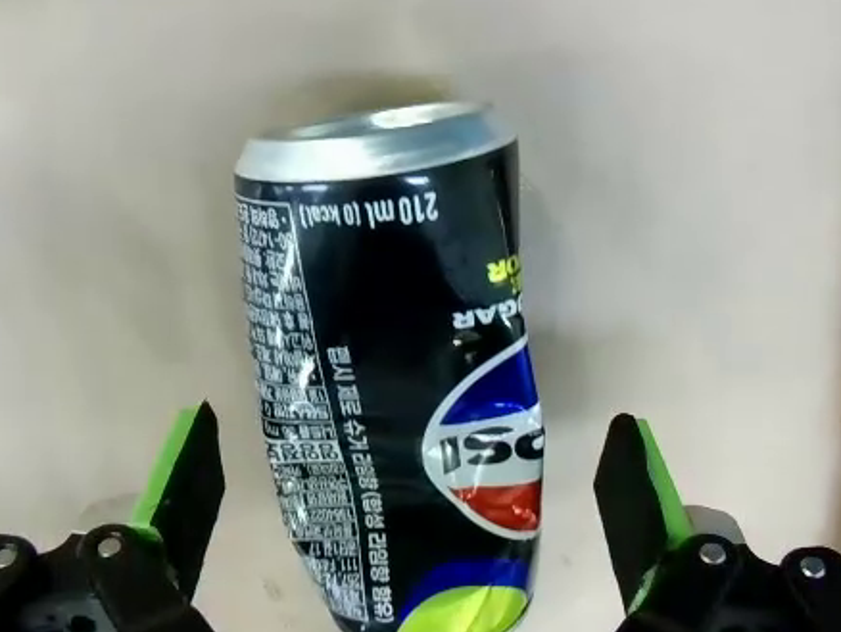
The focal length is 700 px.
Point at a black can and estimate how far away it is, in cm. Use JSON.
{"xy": [377, 218], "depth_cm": 11.0}
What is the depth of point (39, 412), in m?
0.17
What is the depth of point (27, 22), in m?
0.14
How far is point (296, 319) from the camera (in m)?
0.12
